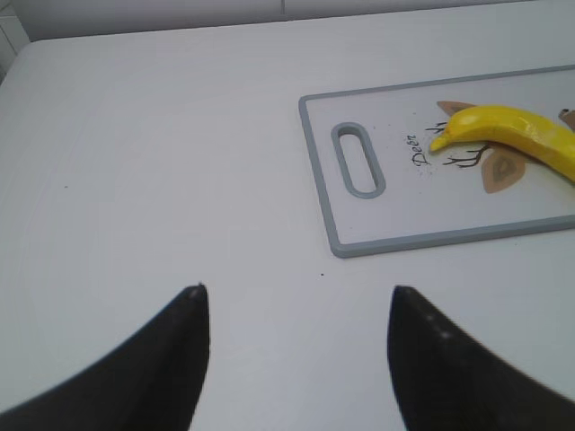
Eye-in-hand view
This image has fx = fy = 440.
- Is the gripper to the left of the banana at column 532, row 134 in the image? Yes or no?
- Yes.
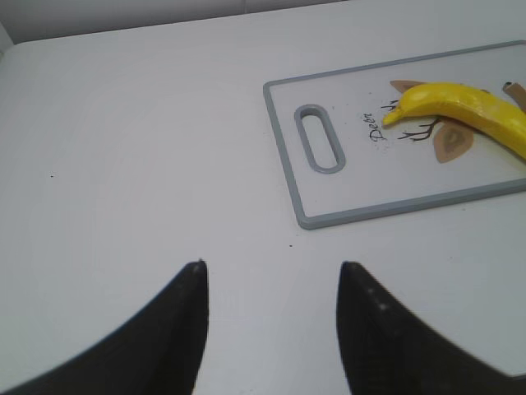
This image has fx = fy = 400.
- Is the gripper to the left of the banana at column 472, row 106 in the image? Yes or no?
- Yes.
